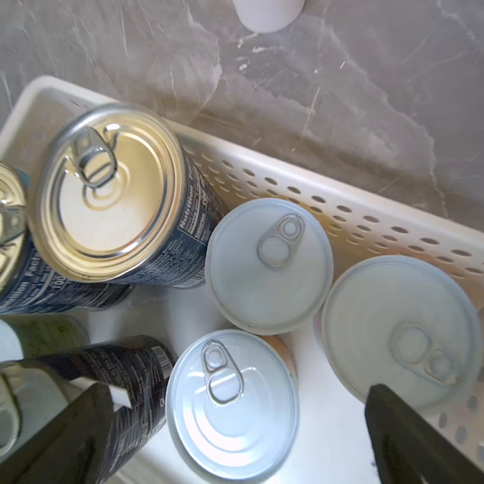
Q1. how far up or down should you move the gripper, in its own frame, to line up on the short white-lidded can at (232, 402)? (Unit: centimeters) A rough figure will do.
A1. Down by 5 centimeters.

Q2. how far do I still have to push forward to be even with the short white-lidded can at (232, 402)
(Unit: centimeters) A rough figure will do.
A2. About 4 centimeters.

